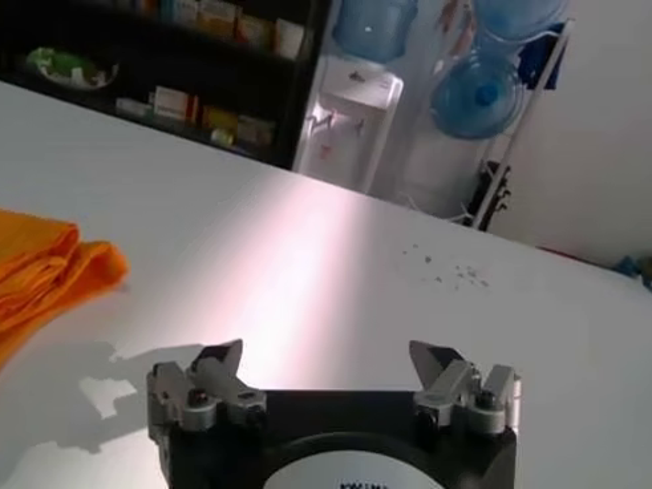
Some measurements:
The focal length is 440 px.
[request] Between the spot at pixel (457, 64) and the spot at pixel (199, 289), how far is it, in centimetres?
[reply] 140
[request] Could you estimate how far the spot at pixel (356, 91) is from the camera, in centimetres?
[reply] 147
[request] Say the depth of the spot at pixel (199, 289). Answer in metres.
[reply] 0.36
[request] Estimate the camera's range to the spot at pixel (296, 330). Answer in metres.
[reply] 0.35
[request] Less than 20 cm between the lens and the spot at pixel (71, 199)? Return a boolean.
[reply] False
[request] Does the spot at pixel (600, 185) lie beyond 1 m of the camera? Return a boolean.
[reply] True
